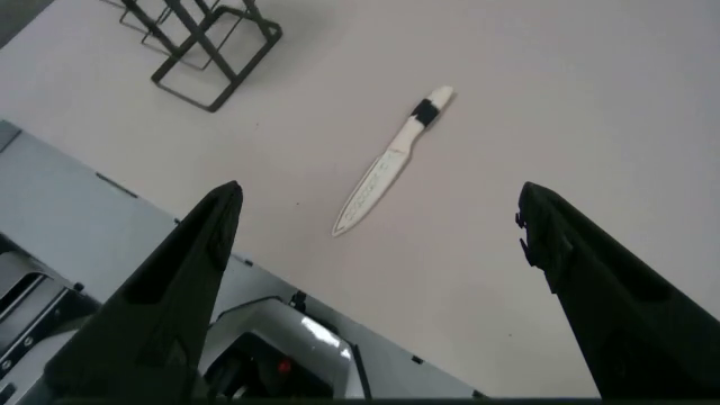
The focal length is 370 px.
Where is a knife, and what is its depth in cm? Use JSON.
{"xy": [384, 172], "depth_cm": 36.0}
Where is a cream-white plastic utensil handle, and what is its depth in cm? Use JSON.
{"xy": [431, 106], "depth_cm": 37.4}
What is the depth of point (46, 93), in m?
0.52
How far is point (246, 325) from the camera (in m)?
0.91
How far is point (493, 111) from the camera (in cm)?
36.5
